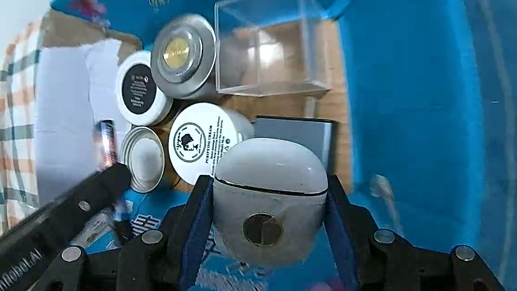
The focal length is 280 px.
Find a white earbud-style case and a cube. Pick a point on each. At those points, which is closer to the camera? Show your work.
White earbud-style case: at (270, 201), depth ~ 9.9 cm
Cube: at (270, 41), depth ~ 25.2 cm
Comparison: 9.9 < 25.2
Closer to the camera: white earbud-style case
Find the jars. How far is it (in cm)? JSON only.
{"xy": [185, 55], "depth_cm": 22.6}
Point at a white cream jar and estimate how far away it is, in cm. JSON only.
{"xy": [200, 142], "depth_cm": 23.4}
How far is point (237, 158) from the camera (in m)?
0.105
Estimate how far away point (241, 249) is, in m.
0.105
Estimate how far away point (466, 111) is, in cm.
9.0
